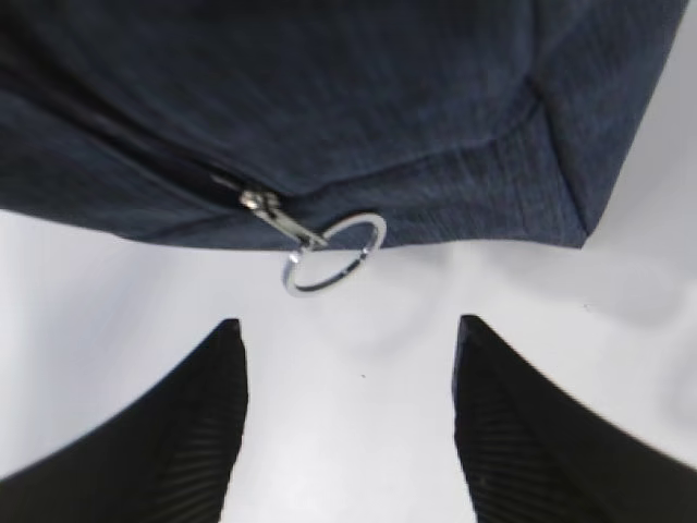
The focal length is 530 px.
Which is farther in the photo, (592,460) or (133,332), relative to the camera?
(133,332)

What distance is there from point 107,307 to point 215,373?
0.632ft

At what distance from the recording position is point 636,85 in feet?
0.355

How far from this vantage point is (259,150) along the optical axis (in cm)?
7.9

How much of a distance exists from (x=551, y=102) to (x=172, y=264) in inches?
7.74

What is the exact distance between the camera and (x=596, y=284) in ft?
0.552

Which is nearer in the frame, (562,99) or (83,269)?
(562,99)

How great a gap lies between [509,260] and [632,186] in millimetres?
43

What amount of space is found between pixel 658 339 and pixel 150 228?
14.4 cm

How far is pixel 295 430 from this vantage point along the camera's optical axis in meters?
0.210

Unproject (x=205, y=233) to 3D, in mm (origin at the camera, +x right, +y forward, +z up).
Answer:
(-33, 122, 2)

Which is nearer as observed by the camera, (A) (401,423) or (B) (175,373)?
(B) (175,373)

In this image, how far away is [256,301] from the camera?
22.6 centimetres

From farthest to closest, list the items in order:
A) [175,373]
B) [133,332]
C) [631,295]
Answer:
[133,332] > [631,295] > [175,373]

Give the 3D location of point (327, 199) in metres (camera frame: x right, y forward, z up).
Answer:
(-0.005, 0.112, 0.009)

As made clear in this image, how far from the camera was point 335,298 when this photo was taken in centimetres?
20.9

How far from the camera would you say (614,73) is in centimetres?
9.7

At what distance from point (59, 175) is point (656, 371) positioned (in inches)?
6.36

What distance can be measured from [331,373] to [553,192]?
117mm

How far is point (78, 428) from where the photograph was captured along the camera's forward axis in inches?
10.23

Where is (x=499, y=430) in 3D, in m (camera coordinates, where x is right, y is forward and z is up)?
(0.024, 0.088, -0.031)

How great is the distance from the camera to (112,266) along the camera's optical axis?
0.263 m

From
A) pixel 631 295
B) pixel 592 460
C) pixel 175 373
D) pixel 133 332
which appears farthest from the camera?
pixel 133 332
